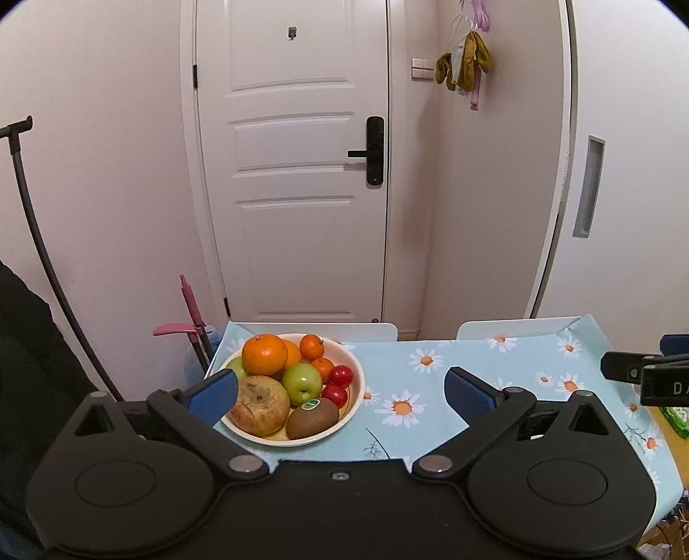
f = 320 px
Prompt: Of the spot at pixel (268,318) and the spot at pixel (327,212), which lies nearer to the camera?
A: the spot at pixel (268,318) B: the spot at pixel (327,212)
Response: B

Prompt: What's the range from the camera to the spot at pixel (414,145)?
A: 114.8 centimeters B: 73.0 centimeters C: 180.8 centimeters D: 284.5 centimeters
Response: A

Prompt: dist the spot at pixel (414,145) to the spot at pixel (268,318)?
A: 105.5 centimeters B: 12.9 centimeters C: 26.0 centimeters D: 52.3 centimeters
Response: A

Prompt: Less than 300 centimeters between the lens and the spot at pixel (220,111)?
A: No B: Yes
Response: B

Prompt: I need to know which of the spot at pixel (423,272) and the spot at pixel (179,348) is farther from the camera.
A: the spot at pixel (423,272) B: the spot at pixel (179,348)
Response: A

Prompt: What is the depth value of the spot at pixel (98,197)?
A: 122.8 centimeters B: 66.6 centimeters C: 36.1 centimeters D: 19.6 centimeters
Response: B

Prompt: How far does the spot at pixel (327,212) sit from the spot at pixel (179,348)?
A: 82.2 centimeters B: 132.7 centimeters
Response: A

